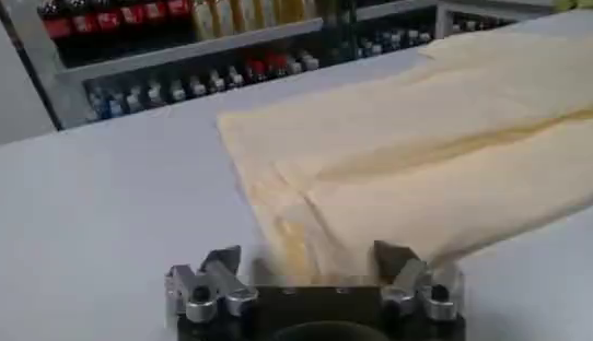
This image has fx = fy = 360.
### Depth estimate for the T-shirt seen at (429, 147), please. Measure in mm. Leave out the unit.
335

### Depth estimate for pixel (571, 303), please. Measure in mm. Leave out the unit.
190

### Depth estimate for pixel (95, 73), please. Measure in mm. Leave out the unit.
1124

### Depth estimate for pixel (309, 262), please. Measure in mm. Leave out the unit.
235

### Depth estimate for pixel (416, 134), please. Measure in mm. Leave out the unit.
358

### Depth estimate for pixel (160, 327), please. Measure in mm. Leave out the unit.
207

